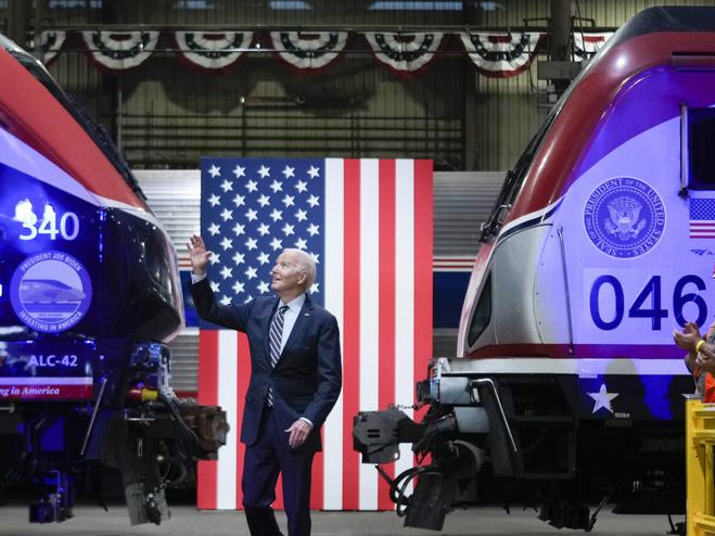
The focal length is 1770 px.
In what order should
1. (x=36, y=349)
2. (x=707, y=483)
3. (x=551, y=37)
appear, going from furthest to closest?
1. (x=551, y=37)
2. (x=36, y=349)
3. (x=707, y=483)

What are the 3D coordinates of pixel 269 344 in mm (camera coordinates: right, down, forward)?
(-461, 400, 9311)

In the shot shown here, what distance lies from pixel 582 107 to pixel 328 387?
439 centimetres

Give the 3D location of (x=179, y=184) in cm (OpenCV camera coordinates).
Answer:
(-189, -88, 1883)

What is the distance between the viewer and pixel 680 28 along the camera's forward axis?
12996mm

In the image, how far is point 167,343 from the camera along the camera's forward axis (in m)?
14.2

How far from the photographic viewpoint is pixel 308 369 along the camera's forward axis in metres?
9.28

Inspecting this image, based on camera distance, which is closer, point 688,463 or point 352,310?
point 688,463

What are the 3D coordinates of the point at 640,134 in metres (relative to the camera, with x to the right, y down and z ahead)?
(2.03, -0.96, 12.77)

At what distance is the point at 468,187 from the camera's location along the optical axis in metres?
19.5

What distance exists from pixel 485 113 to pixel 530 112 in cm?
78

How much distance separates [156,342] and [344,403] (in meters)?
4.48

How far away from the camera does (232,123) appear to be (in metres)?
31.4

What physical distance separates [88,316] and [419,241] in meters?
5.80

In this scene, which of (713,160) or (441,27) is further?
(441,27)

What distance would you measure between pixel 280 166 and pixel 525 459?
558 cm

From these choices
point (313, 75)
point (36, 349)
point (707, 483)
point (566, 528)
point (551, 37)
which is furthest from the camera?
point (313, 75)

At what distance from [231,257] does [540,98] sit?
353 inches

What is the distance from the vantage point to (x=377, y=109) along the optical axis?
31270mm

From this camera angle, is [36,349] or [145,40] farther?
[145,40]

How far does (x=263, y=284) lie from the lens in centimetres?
1752

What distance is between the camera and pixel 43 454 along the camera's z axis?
41.9 feet

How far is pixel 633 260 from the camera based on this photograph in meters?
12.7
